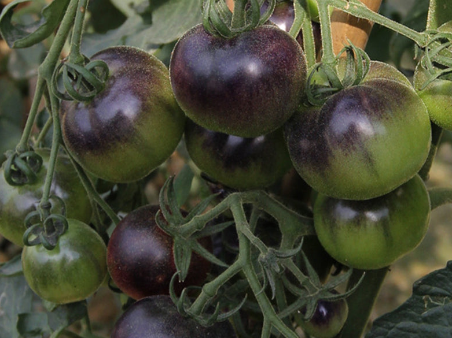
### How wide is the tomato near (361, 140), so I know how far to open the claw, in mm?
~48 mm

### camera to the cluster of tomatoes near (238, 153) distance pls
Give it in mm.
~427 mm

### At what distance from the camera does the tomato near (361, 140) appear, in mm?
~387 mm

